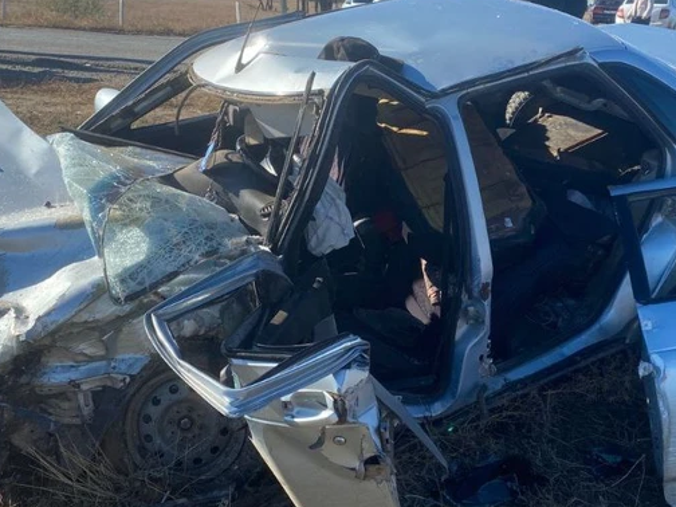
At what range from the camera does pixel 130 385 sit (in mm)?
2747

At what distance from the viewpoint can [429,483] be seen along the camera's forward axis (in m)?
3.08

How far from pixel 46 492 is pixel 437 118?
1.75 metres

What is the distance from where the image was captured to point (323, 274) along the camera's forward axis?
9.44 feet

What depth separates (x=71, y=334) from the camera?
8.60ft

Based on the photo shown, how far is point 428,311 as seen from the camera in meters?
3.23

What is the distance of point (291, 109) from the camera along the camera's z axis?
10.1ft

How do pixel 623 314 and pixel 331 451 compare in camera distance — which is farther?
pixel 623 314

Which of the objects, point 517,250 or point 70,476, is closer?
point 70,476

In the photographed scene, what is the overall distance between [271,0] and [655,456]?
38.6 m

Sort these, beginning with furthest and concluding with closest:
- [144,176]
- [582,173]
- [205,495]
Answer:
[582,173], [144,176], [205,495]

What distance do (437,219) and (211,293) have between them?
1024 mm

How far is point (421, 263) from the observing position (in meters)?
3.33

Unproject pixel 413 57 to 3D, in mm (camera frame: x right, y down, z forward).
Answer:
(260, -674, 3086)

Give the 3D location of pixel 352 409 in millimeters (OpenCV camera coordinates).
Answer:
(35, 384, 2244)

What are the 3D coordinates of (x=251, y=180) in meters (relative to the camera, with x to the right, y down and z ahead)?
(-0.30, -0.25, 3.14)

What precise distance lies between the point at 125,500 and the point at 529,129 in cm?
260

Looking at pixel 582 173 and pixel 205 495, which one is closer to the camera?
pixel 205 495

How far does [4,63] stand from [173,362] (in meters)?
11.2

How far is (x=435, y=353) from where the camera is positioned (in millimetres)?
3109

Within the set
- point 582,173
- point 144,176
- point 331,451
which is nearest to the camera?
point 331,451

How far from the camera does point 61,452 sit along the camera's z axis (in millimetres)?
2817

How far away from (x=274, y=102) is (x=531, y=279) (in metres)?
1.20
